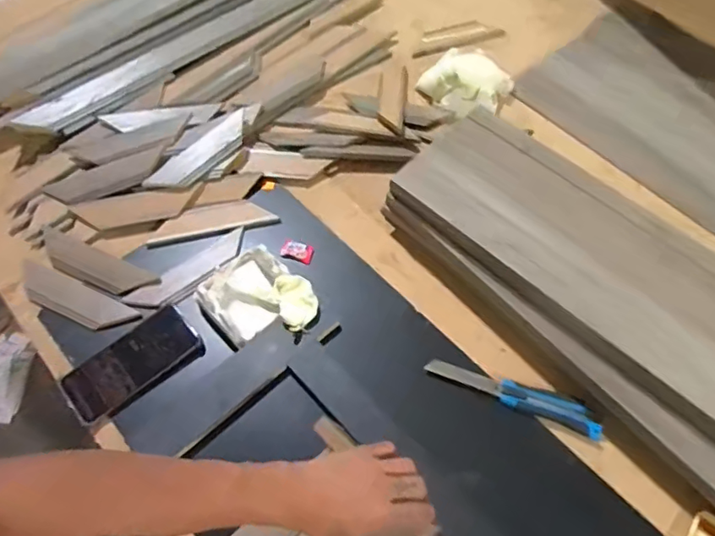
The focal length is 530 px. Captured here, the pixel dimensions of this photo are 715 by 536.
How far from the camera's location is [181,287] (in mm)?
729

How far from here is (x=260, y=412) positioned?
0.65 m

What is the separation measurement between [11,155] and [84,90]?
0.15m

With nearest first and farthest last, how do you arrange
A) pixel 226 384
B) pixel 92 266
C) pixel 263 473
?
1. pixel 263 473
2. pixel 226 384
3. pixel 92 266

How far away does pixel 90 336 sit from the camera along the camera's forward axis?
0.69 m

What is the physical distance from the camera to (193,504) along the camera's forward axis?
438 millimetres

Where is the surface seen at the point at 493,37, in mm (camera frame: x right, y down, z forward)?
(256, -435, 1002)

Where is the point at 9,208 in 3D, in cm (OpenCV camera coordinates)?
(-49.2, -8.4, 75.0)

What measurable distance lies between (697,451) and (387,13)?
88.3 cm

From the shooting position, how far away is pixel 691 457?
1.932 feet

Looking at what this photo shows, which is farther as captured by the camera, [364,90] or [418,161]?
[364,90]

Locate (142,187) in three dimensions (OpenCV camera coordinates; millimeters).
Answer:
(-314, -118, 775)

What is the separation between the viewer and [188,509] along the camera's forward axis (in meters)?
0.44

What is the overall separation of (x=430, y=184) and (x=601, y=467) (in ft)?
1.30

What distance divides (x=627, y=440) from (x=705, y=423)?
8.4 centimetres

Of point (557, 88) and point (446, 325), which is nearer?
point (446, 325)

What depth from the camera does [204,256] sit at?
2.445 ft

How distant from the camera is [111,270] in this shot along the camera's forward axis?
73.0 centimetres

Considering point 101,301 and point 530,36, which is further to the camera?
point 530,36

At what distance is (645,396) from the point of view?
0.61 m

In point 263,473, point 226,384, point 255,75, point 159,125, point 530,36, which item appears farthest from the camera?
point 530,36

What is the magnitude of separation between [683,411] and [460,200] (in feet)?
1.14

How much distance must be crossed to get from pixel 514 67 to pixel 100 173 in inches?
28.45
